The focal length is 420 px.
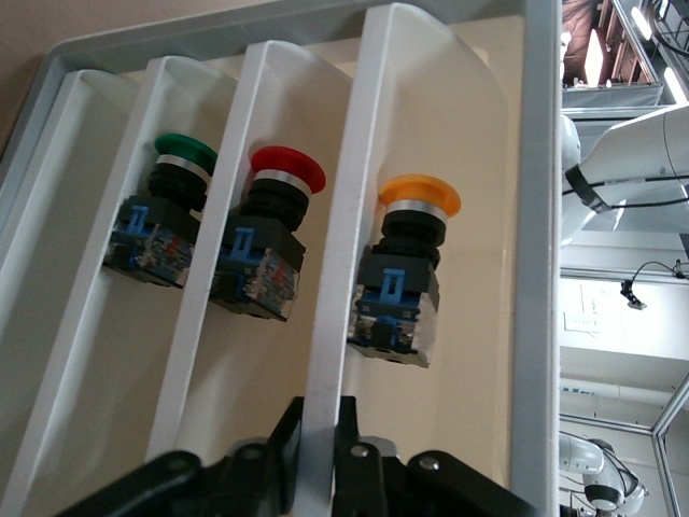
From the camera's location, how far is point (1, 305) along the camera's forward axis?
0.225 meters

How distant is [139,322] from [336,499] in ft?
0.562

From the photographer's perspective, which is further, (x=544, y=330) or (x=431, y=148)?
(x=431, y=148)

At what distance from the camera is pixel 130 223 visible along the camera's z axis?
207mm

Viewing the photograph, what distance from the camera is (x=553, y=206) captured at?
0.132 m

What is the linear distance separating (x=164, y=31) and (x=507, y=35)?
0.177m

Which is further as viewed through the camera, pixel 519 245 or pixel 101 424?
pixel 101 424

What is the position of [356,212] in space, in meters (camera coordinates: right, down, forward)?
(0.003, -0.019, 0.158)

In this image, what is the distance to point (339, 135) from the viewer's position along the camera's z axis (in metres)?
0.226

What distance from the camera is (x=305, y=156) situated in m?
0.195

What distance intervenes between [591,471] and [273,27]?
4.913ft

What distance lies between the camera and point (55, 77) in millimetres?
250

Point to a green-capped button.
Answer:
(178, 206)

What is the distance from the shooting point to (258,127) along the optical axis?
19.9cm

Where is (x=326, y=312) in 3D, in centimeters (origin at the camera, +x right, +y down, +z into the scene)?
(-0.8, 1.8, 15.1)

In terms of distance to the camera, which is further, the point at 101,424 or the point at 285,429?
the point at 101,424

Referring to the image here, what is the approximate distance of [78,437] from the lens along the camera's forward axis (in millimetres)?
193

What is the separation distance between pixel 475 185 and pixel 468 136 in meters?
0.025
